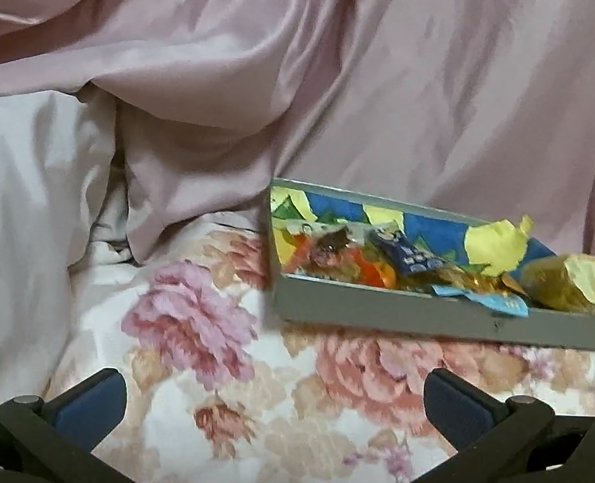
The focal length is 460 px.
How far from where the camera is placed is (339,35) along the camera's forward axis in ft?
1.63

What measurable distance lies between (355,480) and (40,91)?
349 millimetres

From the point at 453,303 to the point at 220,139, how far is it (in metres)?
0.29

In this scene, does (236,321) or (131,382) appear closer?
(131,382)

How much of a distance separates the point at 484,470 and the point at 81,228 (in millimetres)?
349

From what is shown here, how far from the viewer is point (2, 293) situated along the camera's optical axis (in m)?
0.21

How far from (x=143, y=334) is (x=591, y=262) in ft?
1.29

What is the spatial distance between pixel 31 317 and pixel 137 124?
214 mm

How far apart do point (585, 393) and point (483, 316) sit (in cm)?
18.5

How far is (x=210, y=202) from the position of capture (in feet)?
1.59

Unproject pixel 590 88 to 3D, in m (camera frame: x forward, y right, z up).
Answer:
(0.615, 0.480, 0.254)

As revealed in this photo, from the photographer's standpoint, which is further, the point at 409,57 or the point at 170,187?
the point at 409,57

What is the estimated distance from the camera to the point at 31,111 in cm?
25.9

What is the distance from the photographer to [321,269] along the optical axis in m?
0.37

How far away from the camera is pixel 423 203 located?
653 mm

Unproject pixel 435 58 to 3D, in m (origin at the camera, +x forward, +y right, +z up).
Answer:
(0.609, 0.200, 0.263)

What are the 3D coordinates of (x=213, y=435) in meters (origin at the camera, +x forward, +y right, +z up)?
(0.295, -0.057, -0.133)

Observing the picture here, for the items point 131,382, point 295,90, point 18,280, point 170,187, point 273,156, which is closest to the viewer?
point 18,280

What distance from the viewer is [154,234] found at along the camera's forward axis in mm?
436

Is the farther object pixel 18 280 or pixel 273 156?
pixel 273 156

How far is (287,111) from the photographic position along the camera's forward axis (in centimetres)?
53.0

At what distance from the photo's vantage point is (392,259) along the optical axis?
392 millimetres

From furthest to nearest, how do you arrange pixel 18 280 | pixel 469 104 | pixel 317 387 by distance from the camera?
pixel 469 104 → pixel 317 387 → pixel 18 280
